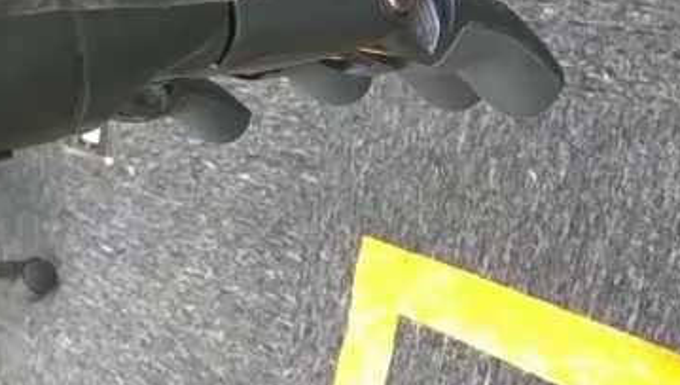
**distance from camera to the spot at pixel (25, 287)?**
About 126.2 cm

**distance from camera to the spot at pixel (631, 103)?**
About 64.3 cm

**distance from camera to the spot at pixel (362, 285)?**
About 82.4 cm

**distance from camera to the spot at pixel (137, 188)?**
About 107.7 cm

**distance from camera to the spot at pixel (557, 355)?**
About 67.9 cm

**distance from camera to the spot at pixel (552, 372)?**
About 68.3 cm

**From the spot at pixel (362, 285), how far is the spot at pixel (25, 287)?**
About 67.6 cm

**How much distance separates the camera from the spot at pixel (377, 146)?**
About 81.0 cm

